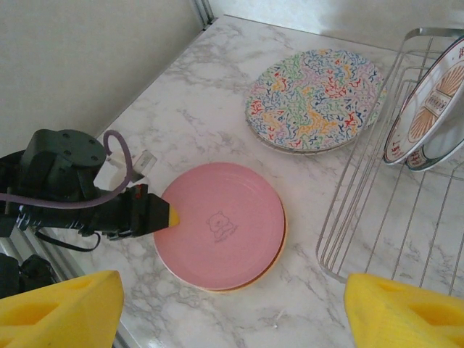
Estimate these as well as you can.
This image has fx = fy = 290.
Which side of the image has the white plate at (436, 99) in it, right or left?
=> right
If you stood where the camera is, facing the same way, which way, right or left, would you turn your head to look straight at the white plate at (436, 99)?
=> right
